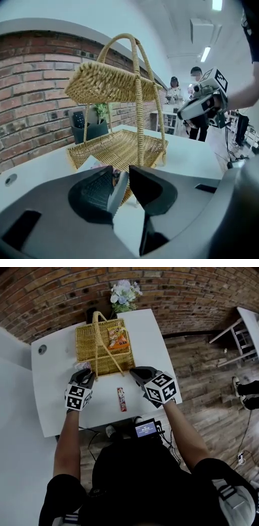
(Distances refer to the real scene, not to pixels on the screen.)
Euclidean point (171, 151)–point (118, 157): 212 millimetres
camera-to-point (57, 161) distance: 195 millimetres
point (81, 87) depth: 78 millimetres
